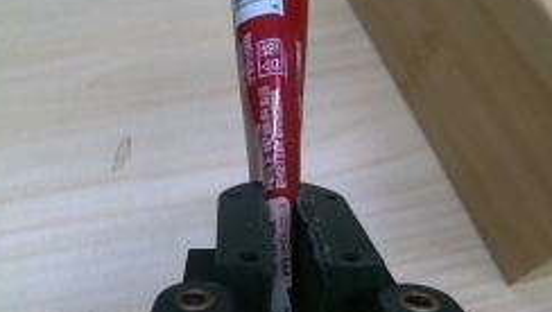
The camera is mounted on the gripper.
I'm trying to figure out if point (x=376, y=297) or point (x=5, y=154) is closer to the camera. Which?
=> point (x=376, y=297)
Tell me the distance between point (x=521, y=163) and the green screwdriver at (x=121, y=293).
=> I don't see the green screwdriver anywhere in the frame.
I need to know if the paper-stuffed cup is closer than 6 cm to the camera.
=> I don't see the paper-stuffed cup anywhere in the frame.
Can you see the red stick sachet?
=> yes
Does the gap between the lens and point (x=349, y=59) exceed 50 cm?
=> no
